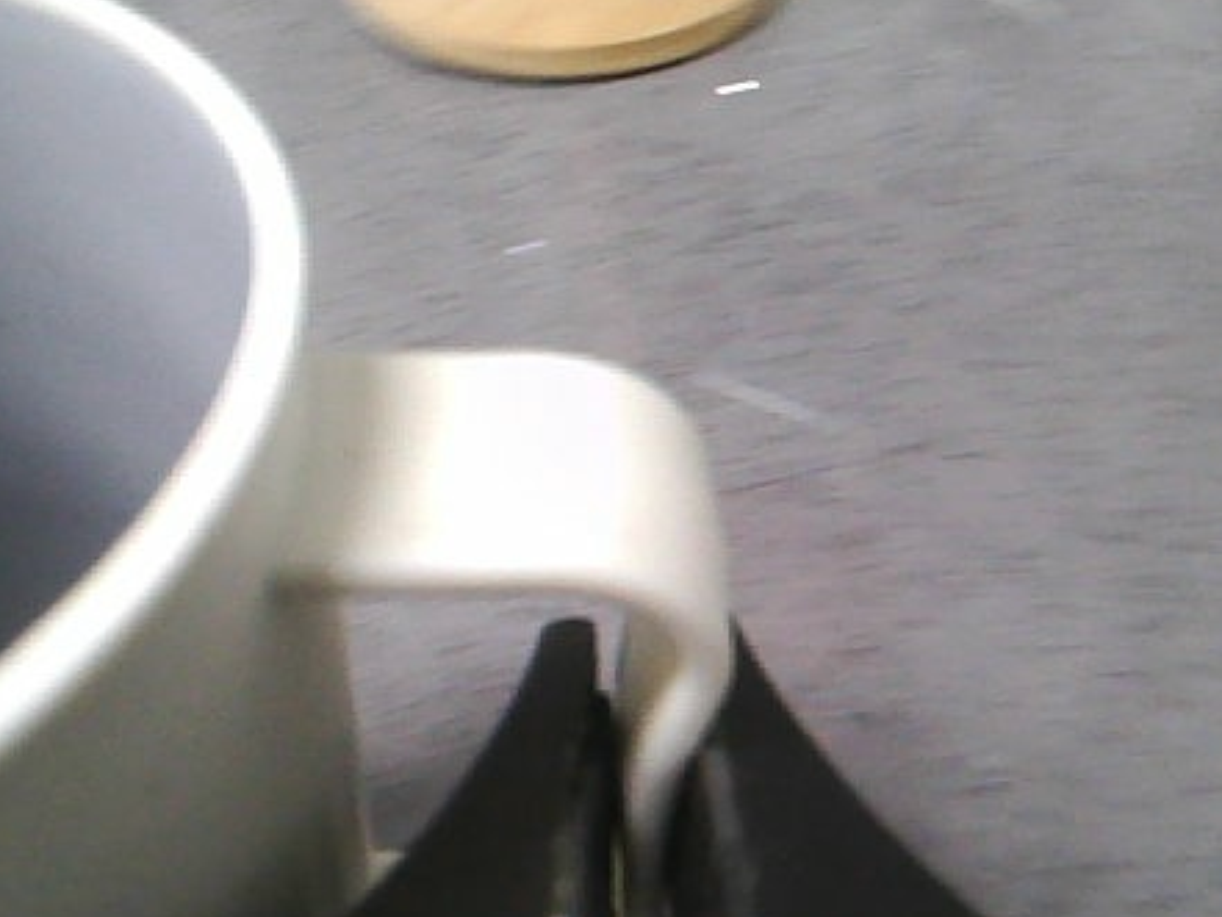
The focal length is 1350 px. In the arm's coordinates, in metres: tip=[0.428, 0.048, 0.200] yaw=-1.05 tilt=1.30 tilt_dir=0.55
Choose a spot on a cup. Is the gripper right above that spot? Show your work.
Cup: pixel (67, 497)
Going straight down, the gripper lands at: (651, 719)
Error right in the image ~ -0.051 m
Error up in the image ~ 0.019 m
Image right, in the arm's axes = (cos(yaw), sin(yaw)) = (cos(-1.05), sin(-1.05)) = (0.498, -0.867)
Image up, in the arm's axes = (-sin(yaw), cos(yaw)) = (0.867, 0.498)
Move = error right * image right + error up * image up = -0.051 * (0.498, -0.867) + 0.019 * (0.867, 0.498) = (-0.009, 0.054) m
Goal = tip + move = (0.428, 0.048) + (-0.009, 0.054) = (0.419, 0.102) m
Distance to move = sqrt((-0.009)**2 + 0.054**2) = 0.055 m
Lined up (within 0.02 m)? 0.055 >= 0.02, so no
